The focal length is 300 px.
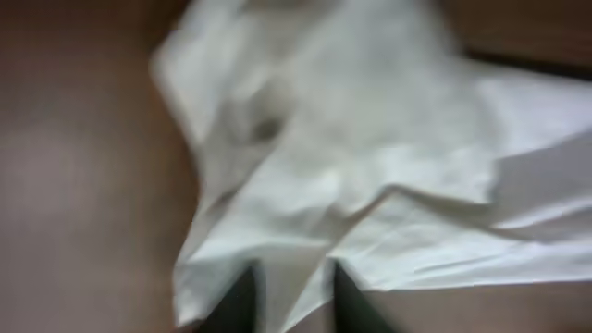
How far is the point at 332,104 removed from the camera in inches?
6.05

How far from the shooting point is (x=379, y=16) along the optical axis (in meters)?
0.13

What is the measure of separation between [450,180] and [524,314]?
214 mm

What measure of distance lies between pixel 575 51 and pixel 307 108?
13.6cm

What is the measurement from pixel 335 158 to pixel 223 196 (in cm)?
6.9

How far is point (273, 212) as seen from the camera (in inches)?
7.28

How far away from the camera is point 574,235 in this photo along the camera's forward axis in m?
0.23

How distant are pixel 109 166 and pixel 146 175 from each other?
0.02m

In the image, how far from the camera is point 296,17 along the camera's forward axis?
0.434 feet

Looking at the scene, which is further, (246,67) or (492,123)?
(492,123)

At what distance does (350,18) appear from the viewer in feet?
0.44

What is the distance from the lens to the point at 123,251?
0.673 ft

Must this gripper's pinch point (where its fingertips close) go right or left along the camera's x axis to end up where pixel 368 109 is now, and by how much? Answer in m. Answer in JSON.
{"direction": "right", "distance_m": 0.038}

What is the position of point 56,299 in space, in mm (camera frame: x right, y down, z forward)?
(-186, 102, 230)

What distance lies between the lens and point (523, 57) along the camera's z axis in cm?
14.8

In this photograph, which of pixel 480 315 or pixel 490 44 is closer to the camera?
pixel 490 44

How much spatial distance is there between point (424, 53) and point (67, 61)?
6.54 inches

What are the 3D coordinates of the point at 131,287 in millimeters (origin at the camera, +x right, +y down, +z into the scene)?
(-126, 92, 228)

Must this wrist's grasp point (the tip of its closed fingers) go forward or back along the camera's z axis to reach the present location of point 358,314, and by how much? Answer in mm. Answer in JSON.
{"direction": "back", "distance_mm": 34}

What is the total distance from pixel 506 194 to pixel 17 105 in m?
0.28

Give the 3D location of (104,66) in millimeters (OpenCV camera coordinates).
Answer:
(-89, -47, 138)

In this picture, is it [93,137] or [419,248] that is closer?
[93,137]

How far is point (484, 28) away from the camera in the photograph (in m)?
0.14

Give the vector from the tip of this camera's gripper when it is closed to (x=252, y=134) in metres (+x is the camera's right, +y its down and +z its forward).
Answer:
(-0.023, -0.051, 0.066)

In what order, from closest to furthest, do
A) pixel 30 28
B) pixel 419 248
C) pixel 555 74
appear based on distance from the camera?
pixel 30 28 < pixel 555 74 < pixel 419 248

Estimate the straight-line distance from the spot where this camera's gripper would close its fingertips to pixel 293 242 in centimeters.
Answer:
10.9

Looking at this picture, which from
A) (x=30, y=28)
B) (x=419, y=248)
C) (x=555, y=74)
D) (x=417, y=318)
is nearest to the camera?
(x=30, y=28)
